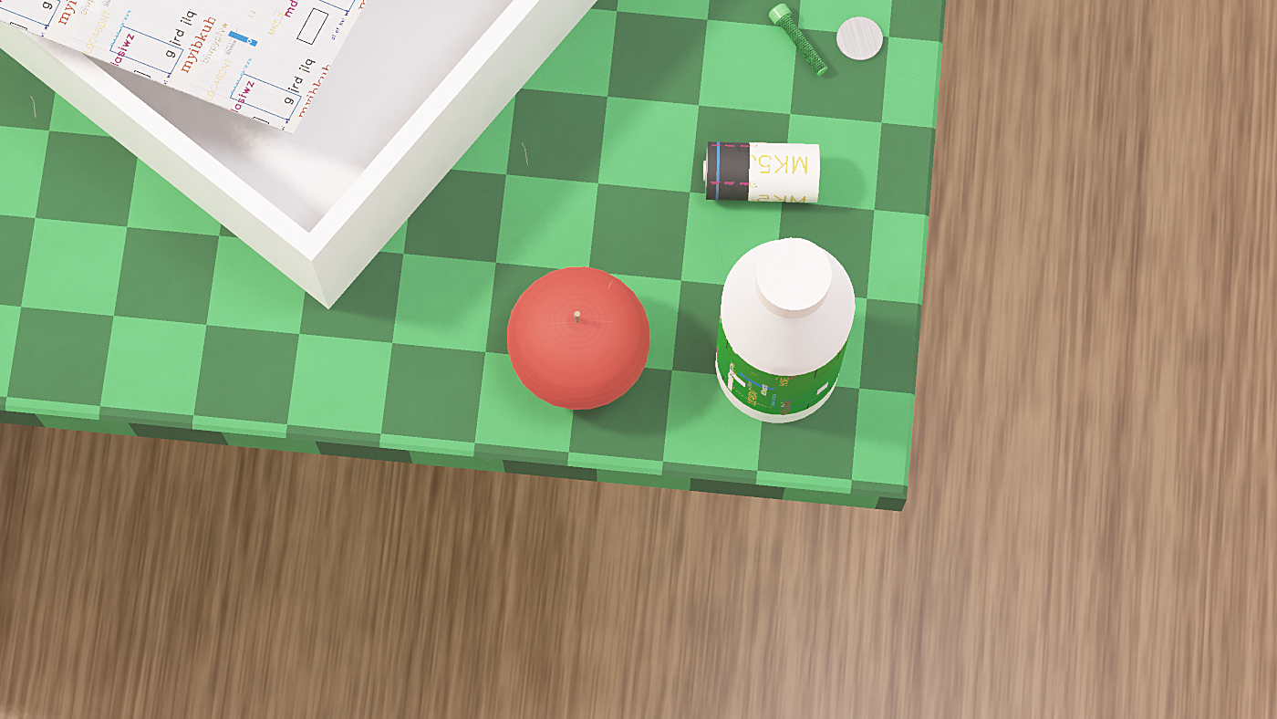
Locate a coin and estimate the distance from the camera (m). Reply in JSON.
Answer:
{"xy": [859, 38], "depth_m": 1.369}

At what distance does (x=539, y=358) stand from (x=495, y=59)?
132mm

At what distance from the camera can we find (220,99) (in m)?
1.289

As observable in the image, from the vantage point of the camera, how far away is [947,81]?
7.190 ft

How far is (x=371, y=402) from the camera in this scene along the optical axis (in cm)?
132.7

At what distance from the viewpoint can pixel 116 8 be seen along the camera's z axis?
1.254 metres

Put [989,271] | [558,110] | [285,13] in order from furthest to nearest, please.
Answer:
[989,271] > [558,110] > [285,13]

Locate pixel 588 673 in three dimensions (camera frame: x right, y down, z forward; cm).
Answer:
(-3.4, 21.8, 207.9)

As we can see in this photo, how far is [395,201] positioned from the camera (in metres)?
1.313

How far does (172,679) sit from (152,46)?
0.891 metres

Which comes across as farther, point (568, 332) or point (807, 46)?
point (807, 46)

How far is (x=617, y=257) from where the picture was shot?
4.410ft

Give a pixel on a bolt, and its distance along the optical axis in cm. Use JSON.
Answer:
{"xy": [796, 36], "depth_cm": 136.4}

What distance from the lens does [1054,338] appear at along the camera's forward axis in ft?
7.027

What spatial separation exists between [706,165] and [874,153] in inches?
3.11

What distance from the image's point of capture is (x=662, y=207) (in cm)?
135.0

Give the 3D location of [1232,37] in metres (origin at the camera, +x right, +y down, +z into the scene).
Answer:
(0.435, -0.236, 2.201)

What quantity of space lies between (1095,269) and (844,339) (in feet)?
3.121

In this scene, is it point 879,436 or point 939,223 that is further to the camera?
point 939,223
